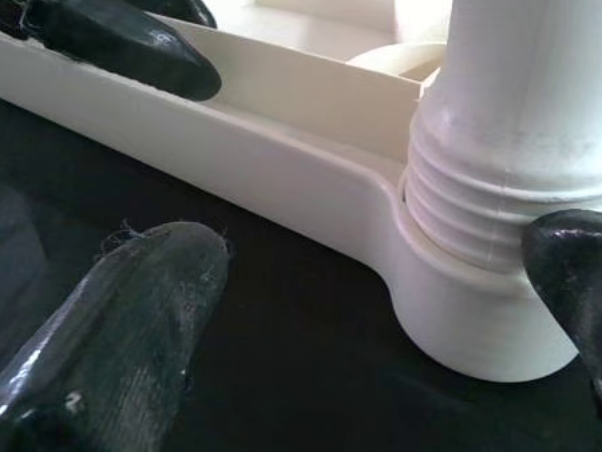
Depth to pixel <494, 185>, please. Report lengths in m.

0.099 metres

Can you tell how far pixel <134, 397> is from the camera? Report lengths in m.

0.068 metres

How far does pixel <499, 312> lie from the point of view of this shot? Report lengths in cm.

11.7 centimetres

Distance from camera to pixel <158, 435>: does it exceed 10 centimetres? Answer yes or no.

No

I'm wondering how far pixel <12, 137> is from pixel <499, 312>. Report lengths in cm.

23.9 centimetres

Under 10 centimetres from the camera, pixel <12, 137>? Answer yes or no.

No

